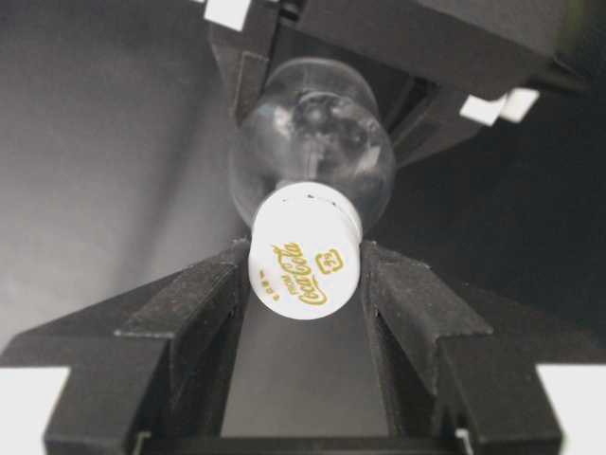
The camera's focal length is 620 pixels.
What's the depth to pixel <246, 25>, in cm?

Roughly 23.1 cm.

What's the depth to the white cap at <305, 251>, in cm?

Roughly 15.1 cm.

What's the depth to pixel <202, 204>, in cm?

Roughly 36.4 cm.

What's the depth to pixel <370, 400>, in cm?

Roughly 40.8 cm.

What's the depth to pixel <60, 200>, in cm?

Roughly 36.7 cm.

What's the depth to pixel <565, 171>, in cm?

Roughly 34.9 cm.

